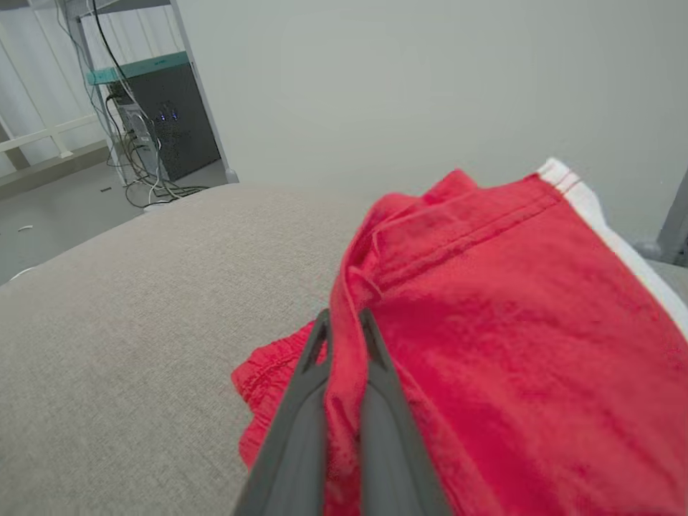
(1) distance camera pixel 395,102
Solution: 64.2 cm, roughly.
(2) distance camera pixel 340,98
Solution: 70.2 cm, roughly.
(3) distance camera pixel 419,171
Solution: 67.8 cm, roughly.
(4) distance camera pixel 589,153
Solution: 50.1 cm, roughly.
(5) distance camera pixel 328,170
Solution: 81.1 cm, roughly.
